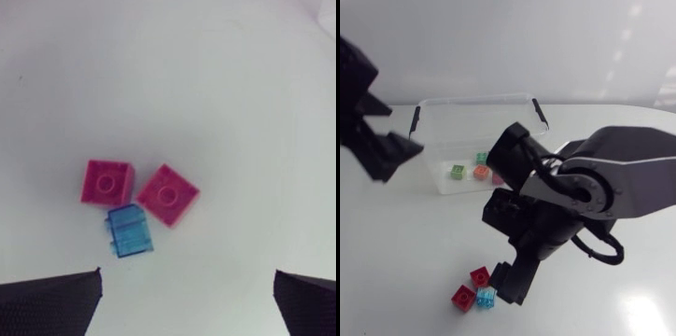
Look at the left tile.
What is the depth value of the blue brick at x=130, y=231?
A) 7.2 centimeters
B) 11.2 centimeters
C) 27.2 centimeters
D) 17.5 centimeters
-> D
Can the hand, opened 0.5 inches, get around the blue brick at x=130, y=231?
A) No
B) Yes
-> A
